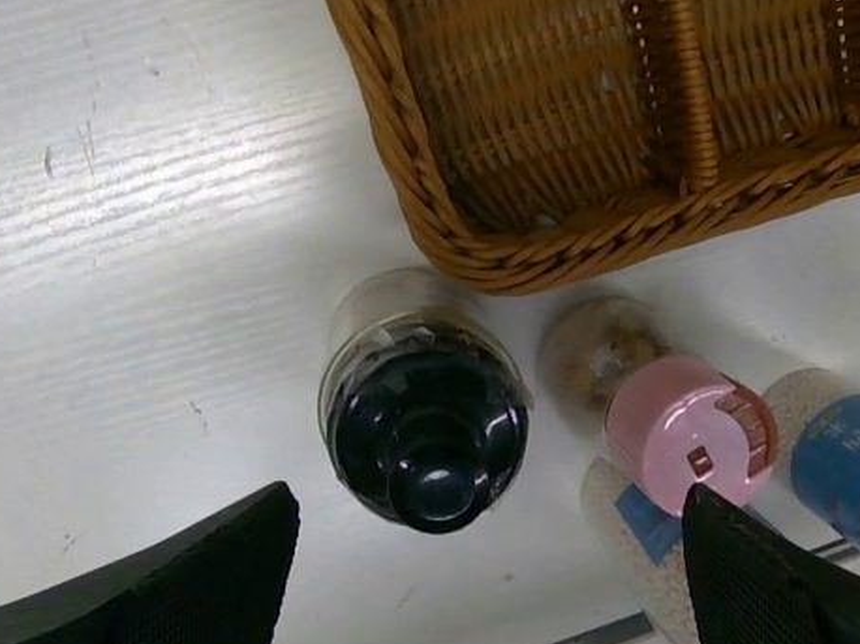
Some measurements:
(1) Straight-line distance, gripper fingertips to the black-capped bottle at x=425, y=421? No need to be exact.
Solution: The gap is 5 centimeters.
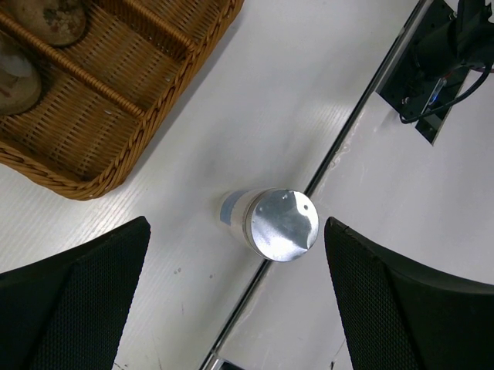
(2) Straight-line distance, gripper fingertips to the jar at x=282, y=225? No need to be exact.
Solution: The gap is 9 centimeters.
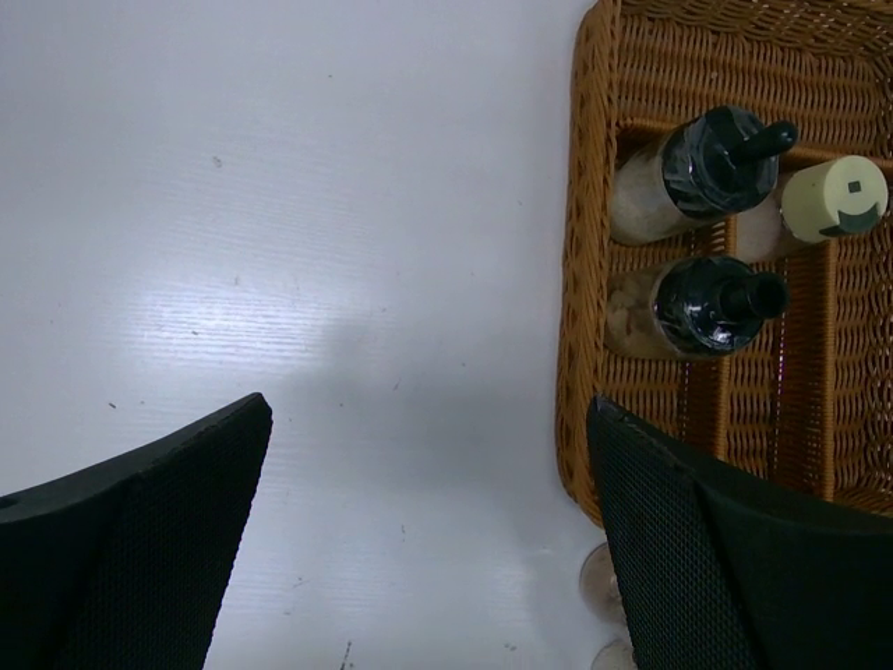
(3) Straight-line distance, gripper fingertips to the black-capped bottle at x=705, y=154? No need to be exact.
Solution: The gap is 25 centimeters.
